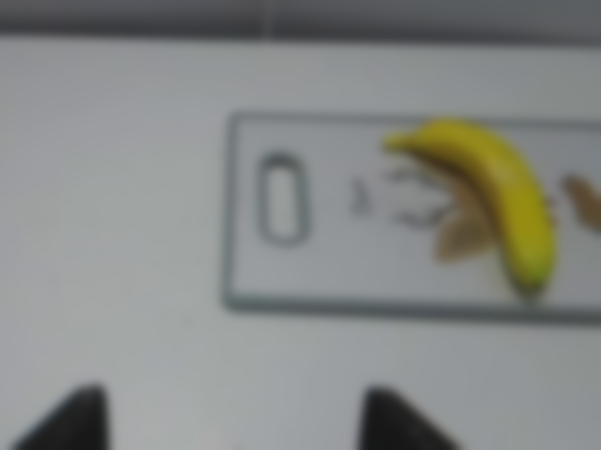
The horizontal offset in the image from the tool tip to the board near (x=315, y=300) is 63 millimetres right.
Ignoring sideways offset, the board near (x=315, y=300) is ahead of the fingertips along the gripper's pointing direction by 291 millimetres.
